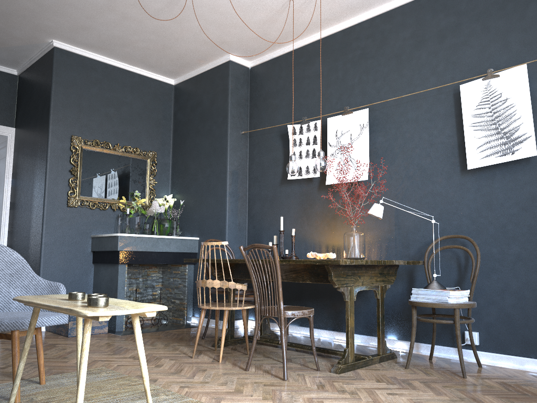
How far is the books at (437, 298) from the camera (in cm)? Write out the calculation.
Opposite edges: (410, 297), (468, 298)
True size ~ 40.0 cm
Size in pixels = sqrt((468 - 410)**2 + (298 - 297)**2) = 58 px
Focal length ~ 460 px
Depth = focal length * true size / size in pixels = 460 * 40.0 / 58 = 317.2 cm
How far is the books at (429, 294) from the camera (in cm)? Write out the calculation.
Opposite edges: (412, 294), (469, 295)
True size ~ 39.5 cm
Size in pixels = sqrt((469 - 412)**2 + (295 - 294)**2) = 57 px
Depth = focal length * true size / size in pixels = 460 * 39.5 / 57 = 318.8 cm
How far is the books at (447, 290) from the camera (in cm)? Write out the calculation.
Opposite edges: (412, 289), (469, 291)
True size ~ 39.8 cm
Size in pixels = sqrt((469 - 412)**2 + (291 - 289)**2) = 57 px
Depth = focal length * true size / size in pixels = 460 * 39.8 / 57 = 321.2 cm
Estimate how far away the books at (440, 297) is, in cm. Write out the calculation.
Opposite edges: (411, 296), (467, 297)
True size ~ 38.8 cm
Size in pixels = sqrt((467 - 411)**2 + (297 - 296)**2) = 56 px
Depth = focal length * true size / size in pixels = 460 * 38.8 / 56 = 318.7 cm
